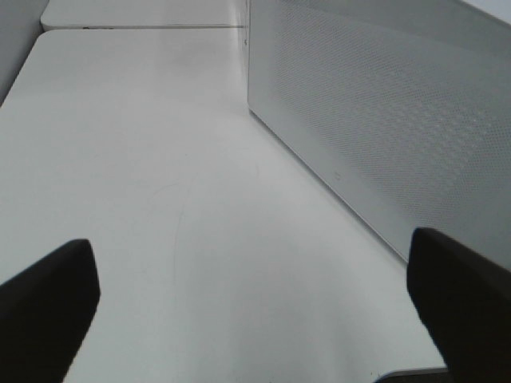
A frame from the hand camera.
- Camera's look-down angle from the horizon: 51 degrees
